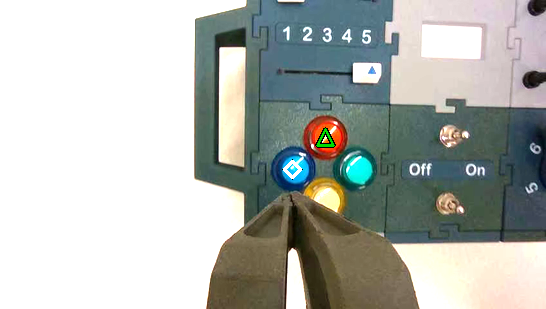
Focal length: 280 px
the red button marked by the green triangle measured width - 32mm
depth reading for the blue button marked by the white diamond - 200mm
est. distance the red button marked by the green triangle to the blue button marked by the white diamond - 32mm
